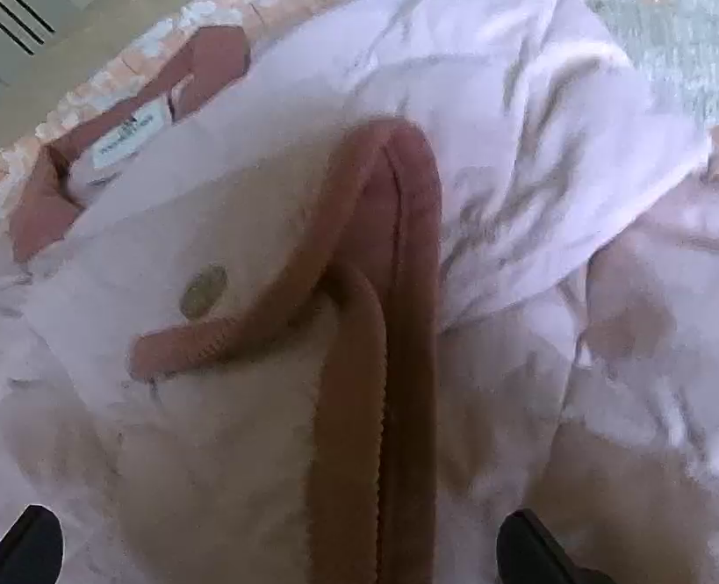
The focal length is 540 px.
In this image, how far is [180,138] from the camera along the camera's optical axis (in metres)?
0.248

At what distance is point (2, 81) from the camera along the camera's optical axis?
260.1 cm

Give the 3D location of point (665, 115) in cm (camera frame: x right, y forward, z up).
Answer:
(9.7, 14.4, 5.8)

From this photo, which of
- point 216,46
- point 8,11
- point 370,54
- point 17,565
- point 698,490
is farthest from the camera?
point 8,11

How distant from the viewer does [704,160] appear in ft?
0.460

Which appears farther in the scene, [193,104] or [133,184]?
[193,104]

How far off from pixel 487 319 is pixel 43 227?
1.028ft

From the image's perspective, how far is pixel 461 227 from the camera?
6.04 inches

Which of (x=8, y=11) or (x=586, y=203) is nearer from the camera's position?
(x=586, y=203)

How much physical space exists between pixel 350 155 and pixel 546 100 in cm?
6.9

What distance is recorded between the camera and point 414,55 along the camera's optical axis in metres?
0.195

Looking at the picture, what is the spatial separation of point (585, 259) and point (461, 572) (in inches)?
3.46

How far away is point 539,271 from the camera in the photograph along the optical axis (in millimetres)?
143

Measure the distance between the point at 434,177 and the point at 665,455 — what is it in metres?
0.092

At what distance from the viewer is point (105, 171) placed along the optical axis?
0.359m

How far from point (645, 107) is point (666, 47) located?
0.393 ft

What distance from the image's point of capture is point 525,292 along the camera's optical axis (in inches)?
5.71

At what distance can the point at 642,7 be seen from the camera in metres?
0.245

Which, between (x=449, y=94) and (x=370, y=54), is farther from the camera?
(x=370, y=54)

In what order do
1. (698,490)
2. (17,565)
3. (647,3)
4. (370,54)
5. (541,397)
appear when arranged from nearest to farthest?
(17,565) < (698,490) < (541,397) < (370,54) < (647,3)

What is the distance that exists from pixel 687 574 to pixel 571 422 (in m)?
0.049

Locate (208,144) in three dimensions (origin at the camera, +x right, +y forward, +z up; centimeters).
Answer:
(-6.6, 23.1, 6.8)

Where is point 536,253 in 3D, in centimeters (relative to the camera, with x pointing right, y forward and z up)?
(4.8, 14.1, 1.1)
